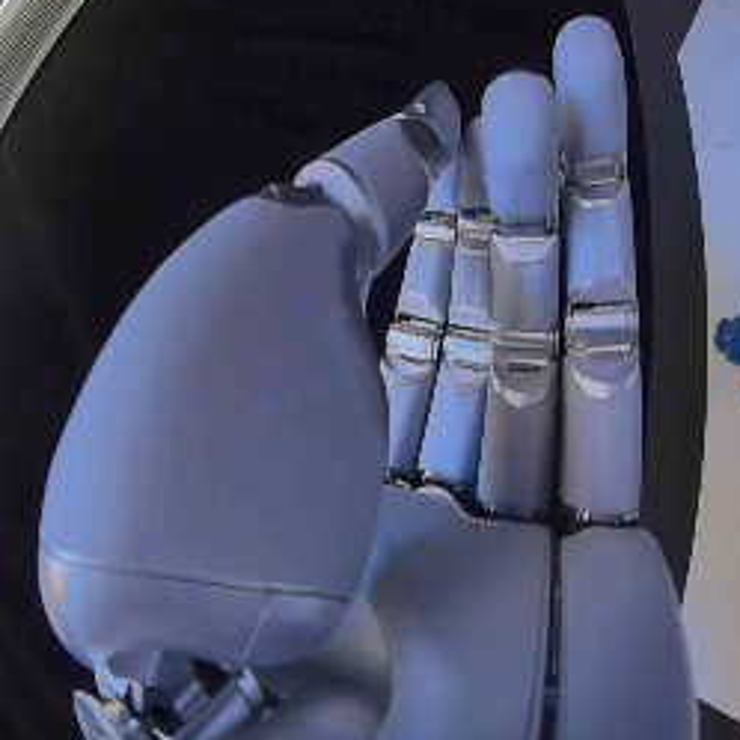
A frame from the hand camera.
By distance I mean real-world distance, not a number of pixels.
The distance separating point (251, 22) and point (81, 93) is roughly 0.545 meters.
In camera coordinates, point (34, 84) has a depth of 0.894 meters.
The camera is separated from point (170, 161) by 0.756 meters.
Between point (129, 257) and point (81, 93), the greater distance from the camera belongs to point (81, 93).
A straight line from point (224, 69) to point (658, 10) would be 0.870 meters long.
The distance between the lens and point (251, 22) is 0.813 meters.
